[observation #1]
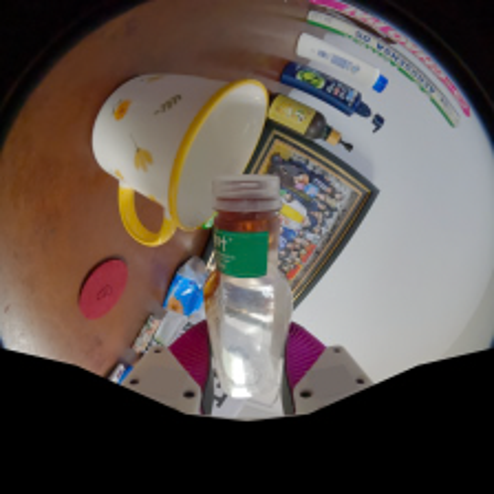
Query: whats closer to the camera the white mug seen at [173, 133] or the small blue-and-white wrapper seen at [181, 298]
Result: The white mug
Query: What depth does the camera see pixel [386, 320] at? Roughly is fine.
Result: 61 cm
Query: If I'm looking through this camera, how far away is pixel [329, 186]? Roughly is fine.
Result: 44 cm
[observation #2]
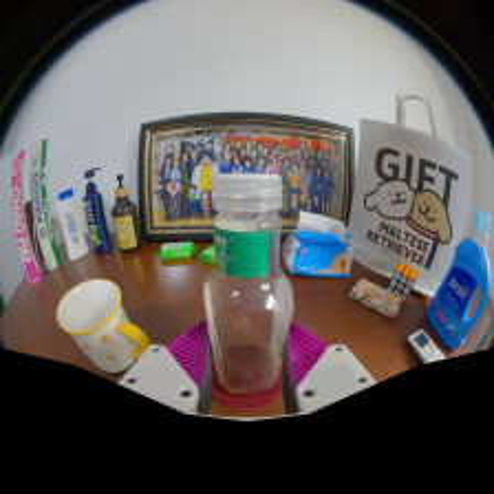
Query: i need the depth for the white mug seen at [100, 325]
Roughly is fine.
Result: 13 cm
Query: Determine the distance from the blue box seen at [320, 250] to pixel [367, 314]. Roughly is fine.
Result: 15 cm
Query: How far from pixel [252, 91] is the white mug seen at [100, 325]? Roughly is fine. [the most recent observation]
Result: 62 cm
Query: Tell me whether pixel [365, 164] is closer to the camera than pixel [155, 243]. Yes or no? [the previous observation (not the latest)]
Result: No
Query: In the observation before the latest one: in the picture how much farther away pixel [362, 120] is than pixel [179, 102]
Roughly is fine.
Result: 32 cm
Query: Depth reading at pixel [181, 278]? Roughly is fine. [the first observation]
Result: 40 cm
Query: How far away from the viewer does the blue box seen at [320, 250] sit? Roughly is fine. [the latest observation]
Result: 36 cm
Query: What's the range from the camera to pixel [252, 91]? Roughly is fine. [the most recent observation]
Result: 42 cm
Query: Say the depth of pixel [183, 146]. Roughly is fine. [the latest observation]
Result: 44 cm
